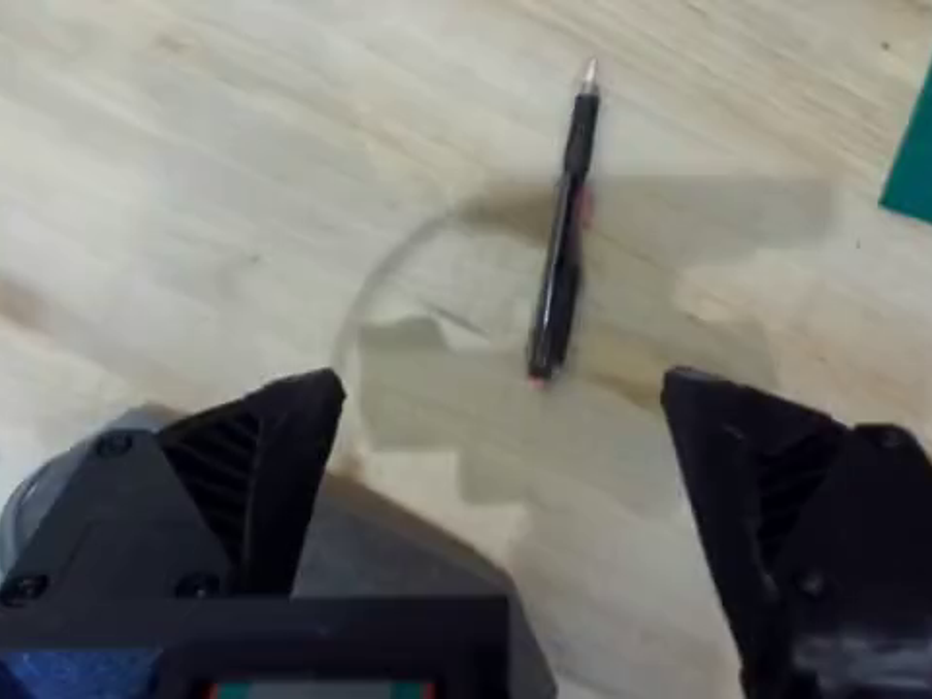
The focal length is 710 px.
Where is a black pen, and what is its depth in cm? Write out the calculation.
Location: (560, 282)
Edges: (542, 384), (596, 82)
Apparent span = √((596 - 542)² + (384 - 82)²) = 307 px
Physical span ≈ 13.8 cm
Distance from the camera = focal length × physical span / apparent span = 710 × 13.8 / 307 = 31.9 cm
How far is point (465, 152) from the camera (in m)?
0.323
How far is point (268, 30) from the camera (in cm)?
31.8
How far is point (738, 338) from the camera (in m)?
0.330
